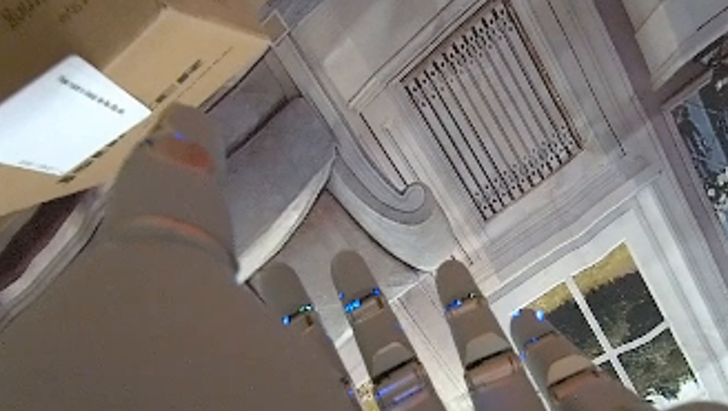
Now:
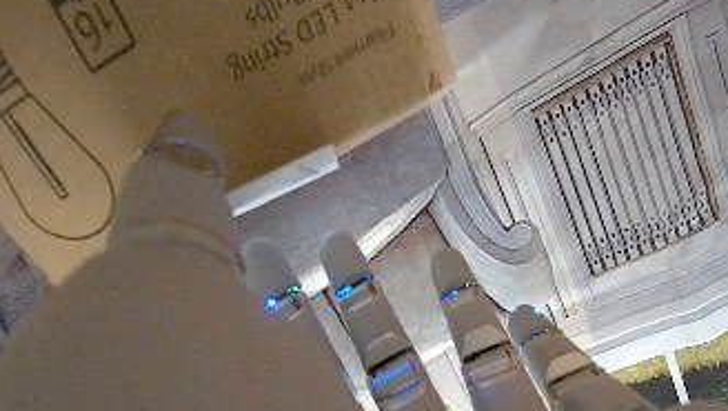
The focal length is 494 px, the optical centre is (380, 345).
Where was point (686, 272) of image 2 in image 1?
[566, 201]
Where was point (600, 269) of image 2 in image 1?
[491, 214]
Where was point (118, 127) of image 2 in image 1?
out of view
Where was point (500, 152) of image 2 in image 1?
[380, 123]
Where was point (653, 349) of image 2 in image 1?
[554, 279]
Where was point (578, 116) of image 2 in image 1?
[441, 78]
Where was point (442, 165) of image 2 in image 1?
[331, 144]
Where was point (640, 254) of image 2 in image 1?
[522, 192]
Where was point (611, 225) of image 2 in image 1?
[491, 171]
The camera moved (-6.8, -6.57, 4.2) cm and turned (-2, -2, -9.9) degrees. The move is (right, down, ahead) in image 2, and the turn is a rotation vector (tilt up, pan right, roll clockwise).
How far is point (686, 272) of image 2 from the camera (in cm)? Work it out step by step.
In image 1: (566, 201)
Lens distortion: small, but non-square pixels can throw off triangulation
Depth by eye ≈ 56.1 cm
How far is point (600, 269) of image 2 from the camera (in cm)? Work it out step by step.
In image 1: (491, 214)
Lens distortion: small, but non-square pixels can throw off triangulation
Depth by eye ≈ 57.5 cm
